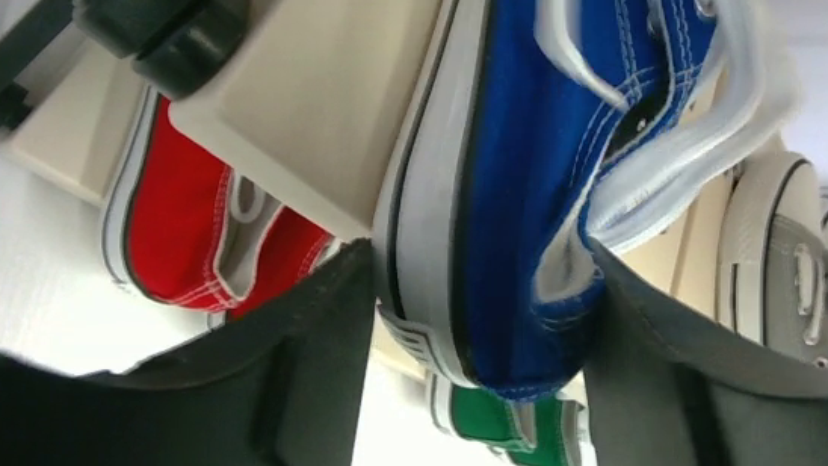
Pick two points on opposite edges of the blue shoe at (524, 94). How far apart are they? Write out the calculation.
Physical span: about 6.4 cm
Endpoints: (425, 67), (664, 133)
Span in pixels = sqrt((664 - 425)^2 + (133 - 67)^2) = 248 px
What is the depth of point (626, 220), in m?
0.156
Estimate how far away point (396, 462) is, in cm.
45.9
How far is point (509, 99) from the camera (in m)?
0.133
